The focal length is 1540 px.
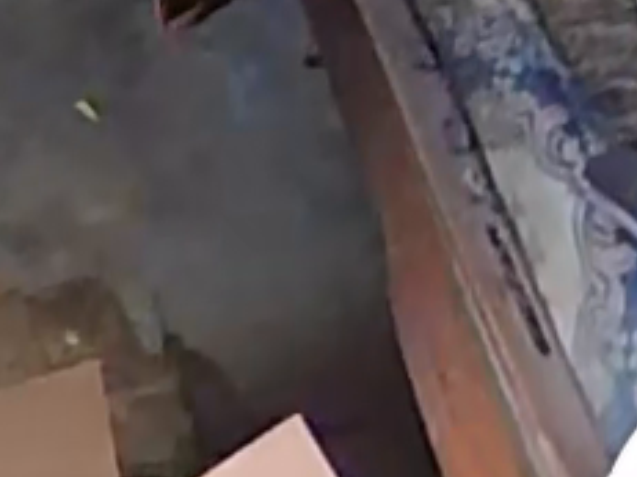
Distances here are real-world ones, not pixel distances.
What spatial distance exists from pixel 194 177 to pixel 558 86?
453 mm

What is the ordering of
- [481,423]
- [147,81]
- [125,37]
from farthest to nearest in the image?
[125,37] > [147,81] > [481,423]

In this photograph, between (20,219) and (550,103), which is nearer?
(550,103)

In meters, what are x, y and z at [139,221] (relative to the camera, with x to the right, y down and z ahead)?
(-0.142, -0.013, 1.222)

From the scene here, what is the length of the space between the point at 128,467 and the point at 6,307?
17.0 centimetres

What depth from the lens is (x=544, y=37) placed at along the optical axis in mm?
905

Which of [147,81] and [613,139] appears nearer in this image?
[613,139]

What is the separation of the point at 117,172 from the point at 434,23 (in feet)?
1.239

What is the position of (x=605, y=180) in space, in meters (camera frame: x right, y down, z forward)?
(0.152, -0.031, 0.814)

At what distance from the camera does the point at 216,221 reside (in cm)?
124.9

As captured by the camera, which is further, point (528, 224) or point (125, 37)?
point (125, 37)

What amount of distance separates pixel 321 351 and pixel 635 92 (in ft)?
1.273

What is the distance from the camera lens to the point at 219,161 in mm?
1277

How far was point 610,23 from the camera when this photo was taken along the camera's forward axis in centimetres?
92.5

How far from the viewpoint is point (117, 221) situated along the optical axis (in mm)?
1230

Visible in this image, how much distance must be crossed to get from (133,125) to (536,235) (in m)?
0.531

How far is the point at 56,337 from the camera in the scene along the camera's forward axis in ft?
3.924

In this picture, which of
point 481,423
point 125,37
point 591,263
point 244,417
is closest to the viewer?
point 591,263

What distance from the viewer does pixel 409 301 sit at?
3.292 ft

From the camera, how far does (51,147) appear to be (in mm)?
1290

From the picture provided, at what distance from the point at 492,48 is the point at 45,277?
1.596ft

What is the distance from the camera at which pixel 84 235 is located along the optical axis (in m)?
1.235

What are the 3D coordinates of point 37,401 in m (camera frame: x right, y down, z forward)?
(-0.156, 0.090, 0.860)
